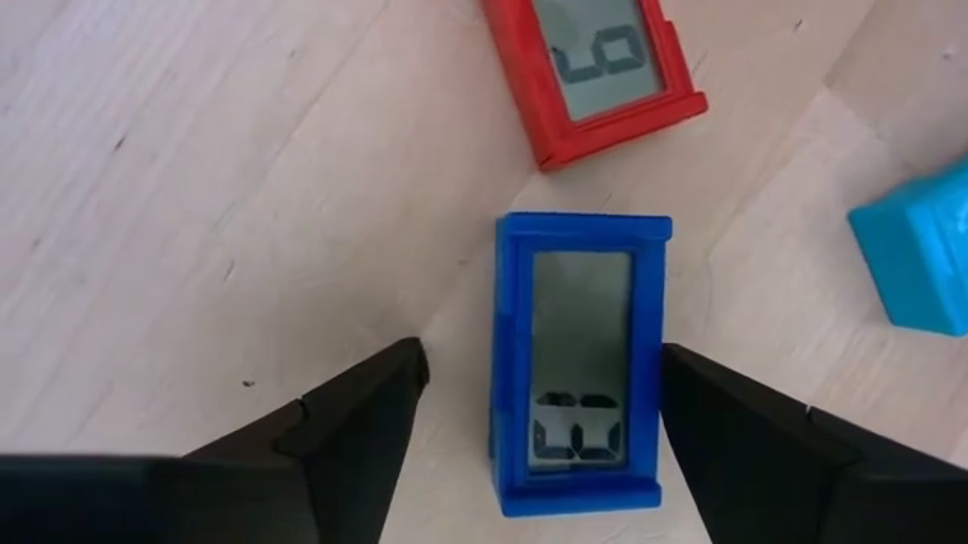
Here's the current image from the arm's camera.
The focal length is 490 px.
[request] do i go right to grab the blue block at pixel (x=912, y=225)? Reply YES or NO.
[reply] YES
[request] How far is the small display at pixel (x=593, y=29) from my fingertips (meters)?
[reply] 0.07
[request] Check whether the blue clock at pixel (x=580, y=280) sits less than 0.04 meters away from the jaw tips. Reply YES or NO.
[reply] YES
